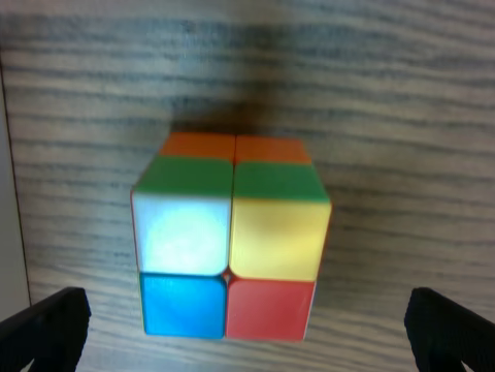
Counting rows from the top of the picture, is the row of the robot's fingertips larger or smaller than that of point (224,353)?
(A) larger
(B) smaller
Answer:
(B) smaller
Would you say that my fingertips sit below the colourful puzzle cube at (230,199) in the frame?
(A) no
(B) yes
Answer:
(B) yes
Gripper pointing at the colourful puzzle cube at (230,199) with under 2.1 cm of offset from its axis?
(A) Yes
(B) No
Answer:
(B) No
